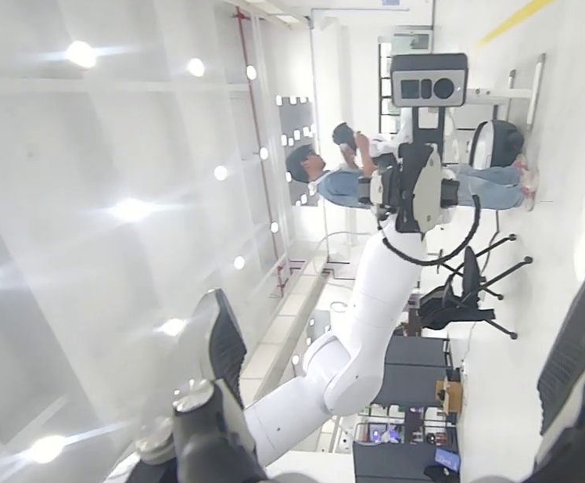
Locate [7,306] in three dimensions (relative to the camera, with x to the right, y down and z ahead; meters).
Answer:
(-2.552, 0.653, 4.219)

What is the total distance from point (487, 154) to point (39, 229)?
170.07 inches

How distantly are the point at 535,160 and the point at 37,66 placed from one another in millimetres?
4787

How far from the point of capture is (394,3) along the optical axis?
19.562 ft

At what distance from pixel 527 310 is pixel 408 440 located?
2.958 metres

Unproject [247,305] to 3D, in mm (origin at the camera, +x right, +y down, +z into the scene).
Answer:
(-681, 1135, 6470)

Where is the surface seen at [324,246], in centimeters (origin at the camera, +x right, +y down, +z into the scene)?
(68.9, 10.3, 690.2)

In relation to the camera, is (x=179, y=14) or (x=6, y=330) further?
(x=179, y=14)

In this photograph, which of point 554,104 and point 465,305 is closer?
point 554,104

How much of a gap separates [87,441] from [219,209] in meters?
3.321

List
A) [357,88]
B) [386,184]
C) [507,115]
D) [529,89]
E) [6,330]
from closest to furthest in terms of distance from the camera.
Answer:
1. [386,184]
2. [529,89]
3. [507,115]
4. [6,330]
5. [357,88]

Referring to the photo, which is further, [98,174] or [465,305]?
[98,174]

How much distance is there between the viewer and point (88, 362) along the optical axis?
4.567m

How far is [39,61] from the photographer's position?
447.8 centimetres

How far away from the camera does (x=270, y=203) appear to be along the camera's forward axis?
717.6 cm

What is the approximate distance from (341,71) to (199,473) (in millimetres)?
7421

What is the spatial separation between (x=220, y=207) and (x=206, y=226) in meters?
0.420

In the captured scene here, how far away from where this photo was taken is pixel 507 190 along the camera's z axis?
2147mm

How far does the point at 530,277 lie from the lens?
2.040 metres

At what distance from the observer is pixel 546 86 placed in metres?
1.911

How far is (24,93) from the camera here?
14.201 feet

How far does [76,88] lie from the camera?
465.0 cm

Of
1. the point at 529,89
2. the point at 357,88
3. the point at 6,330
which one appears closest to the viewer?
the point at 529,89
